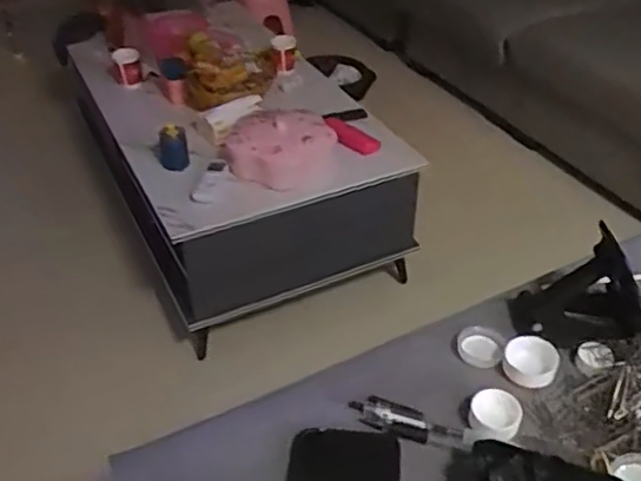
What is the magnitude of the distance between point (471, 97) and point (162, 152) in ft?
4.70

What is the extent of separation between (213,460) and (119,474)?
71mm

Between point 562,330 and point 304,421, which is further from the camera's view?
point 562,330

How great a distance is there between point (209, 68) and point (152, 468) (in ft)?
4.13

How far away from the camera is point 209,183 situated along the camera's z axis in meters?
1.39

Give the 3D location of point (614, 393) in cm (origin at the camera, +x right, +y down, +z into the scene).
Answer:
(22.8, 11.8, 52.6)

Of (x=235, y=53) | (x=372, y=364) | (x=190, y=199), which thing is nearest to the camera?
(x=372, y=364)

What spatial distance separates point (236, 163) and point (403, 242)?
0.44 metres

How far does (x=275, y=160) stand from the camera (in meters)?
1.39

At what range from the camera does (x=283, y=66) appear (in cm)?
181.3

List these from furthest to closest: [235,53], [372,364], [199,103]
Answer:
[235,53] → [199,103] → [372,364]

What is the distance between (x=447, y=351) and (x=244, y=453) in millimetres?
198

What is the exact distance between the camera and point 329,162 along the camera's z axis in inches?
56.80

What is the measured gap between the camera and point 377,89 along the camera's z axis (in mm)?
2228

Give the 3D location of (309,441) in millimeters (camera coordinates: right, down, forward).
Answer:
(-9, 153, 517)

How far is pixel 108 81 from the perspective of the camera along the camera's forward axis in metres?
1.87

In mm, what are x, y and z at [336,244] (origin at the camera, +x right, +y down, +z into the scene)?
(35, 9, 1491)

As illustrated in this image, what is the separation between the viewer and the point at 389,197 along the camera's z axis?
149.9 cm

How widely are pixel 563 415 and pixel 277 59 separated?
1405 millimetres

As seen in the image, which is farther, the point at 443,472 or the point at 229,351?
the point at 229,351

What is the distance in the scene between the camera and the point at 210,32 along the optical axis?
192.6 cm

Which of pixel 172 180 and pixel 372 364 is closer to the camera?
pixel 372 364

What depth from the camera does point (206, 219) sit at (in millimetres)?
1331
